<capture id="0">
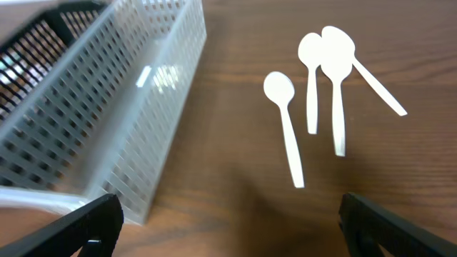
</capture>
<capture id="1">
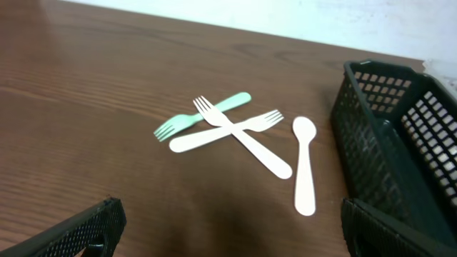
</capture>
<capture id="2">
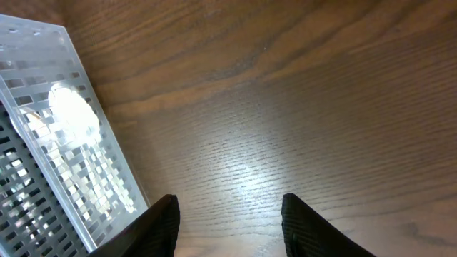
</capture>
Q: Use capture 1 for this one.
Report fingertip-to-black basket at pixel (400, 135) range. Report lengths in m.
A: 0.356 metres
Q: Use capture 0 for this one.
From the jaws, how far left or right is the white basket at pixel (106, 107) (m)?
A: 0.165 metres left
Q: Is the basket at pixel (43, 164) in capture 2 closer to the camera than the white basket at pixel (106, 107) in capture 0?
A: yes
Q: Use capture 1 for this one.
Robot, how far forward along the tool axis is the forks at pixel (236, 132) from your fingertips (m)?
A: 0.204 metres
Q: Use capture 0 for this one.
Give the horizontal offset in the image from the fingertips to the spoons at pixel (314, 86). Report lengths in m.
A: 0.111 metres right
